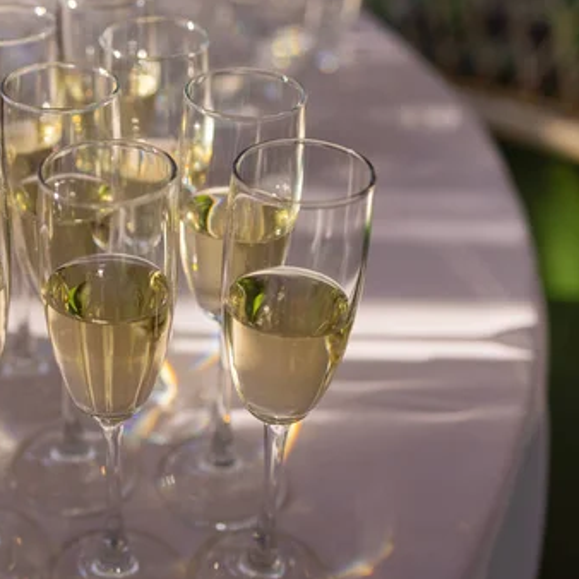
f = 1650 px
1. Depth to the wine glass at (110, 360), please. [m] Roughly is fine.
0.64 meters
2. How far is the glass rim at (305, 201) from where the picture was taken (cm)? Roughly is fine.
60 centimeters
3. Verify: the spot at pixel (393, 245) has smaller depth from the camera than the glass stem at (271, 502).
no
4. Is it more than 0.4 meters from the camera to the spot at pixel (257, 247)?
yes
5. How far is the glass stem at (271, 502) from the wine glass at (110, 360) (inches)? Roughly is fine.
4 inches
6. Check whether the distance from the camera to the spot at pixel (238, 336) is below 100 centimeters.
yes
